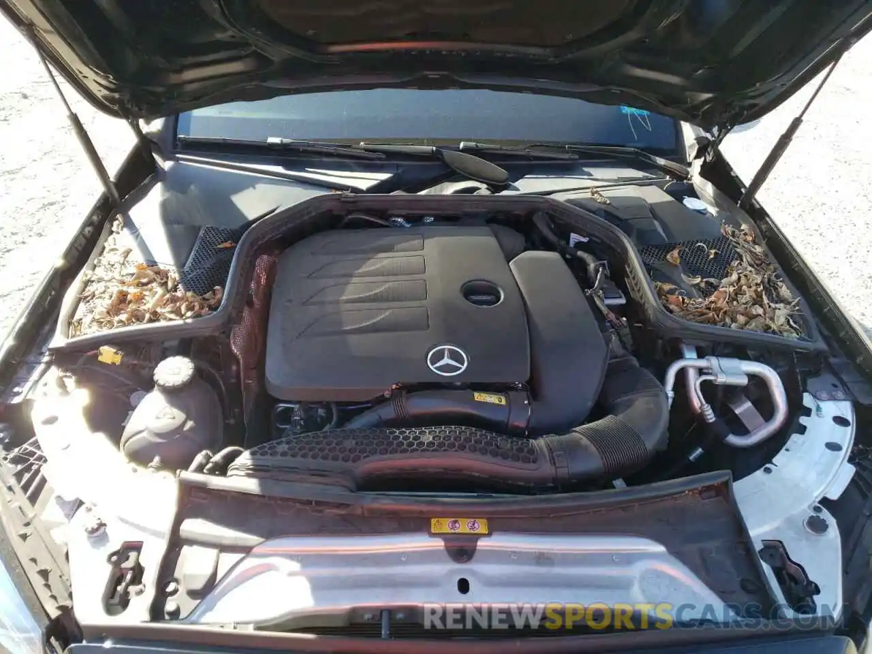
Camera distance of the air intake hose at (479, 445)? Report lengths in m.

1.37

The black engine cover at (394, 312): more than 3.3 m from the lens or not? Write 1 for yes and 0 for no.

0

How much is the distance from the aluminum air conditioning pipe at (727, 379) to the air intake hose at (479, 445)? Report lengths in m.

0.48

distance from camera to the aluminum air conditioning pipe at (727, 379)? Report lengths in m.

1.54

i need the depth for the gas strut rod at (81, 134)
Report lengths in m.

1.82

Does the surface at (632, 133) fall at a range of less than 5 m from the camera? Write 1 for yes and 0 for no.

1

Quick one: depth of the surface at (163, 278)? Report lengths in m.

1.67

